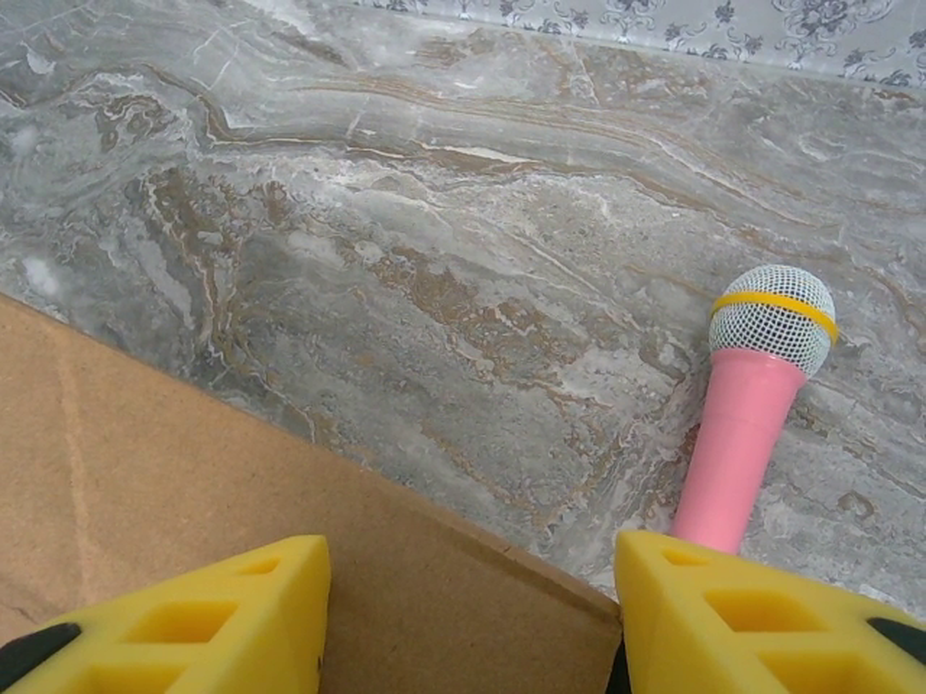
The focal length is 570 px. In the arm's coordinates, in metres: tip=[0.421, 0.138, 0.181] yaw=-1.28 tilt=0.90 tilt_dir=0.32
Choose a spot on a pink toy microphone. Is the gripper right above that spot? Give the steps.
Pink toy microphone: pixel (773, 318)
Going straight down, the gripper lands at: (471, 562)
Gap right in the picture ≈ 0.125 m
Gap up in the picture ≈ 0.104 m
Picture right, in the arm's axes = (cos(yaw), sin(yaw)) = (cos(-1.28), sin(-1.28)) = (0.287, -0.958)
Picture up, in the arm's axes = (-sin(yaw), cos(yaw)) = (0.958, 0.287)
Move = gap right × picture right + gap up × picture up = 0.125 × (0.287, -0.958) + 0.104 × (0.958, 0.287) = (0.136, -0.090) m
Goal = tip + move = (0.421, 0.138) + (0.136, -0.090) = (0.557, 0.048) m
Distance to move = √(0.136² + (-0.090)²) = 0.163 m
Lined up (within 0.02 m)? 0.163 ≥ 0.02, so no
